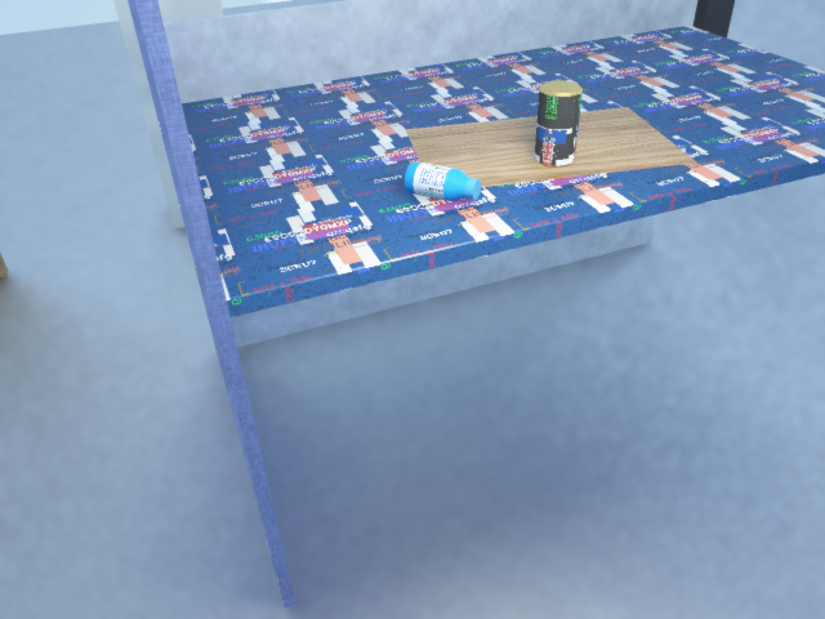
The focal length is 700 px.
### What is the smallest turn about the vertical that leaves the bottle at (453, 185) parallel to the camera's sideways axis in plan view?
27°

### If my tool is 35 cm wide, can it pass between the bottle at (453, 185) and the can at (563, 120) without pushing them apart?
Nope

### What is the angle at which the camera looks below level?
36°

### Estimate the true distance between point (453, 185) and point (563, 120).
22 cm

